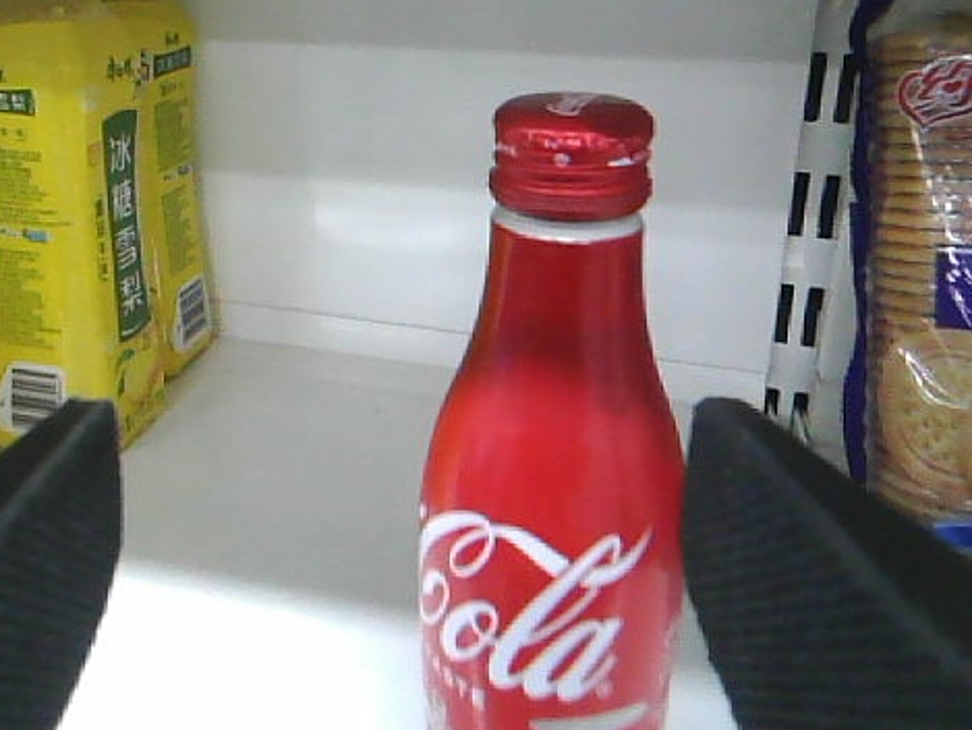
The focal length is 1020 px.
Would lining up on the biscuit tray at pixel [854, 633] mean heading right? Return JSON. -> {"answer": true}
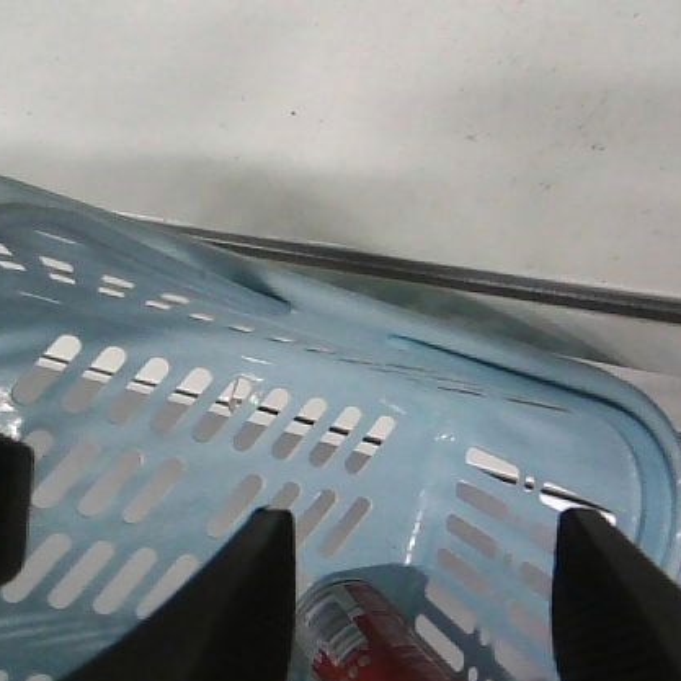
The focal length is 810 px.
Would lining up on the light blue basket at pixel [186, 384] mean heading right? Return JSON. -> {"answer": false}
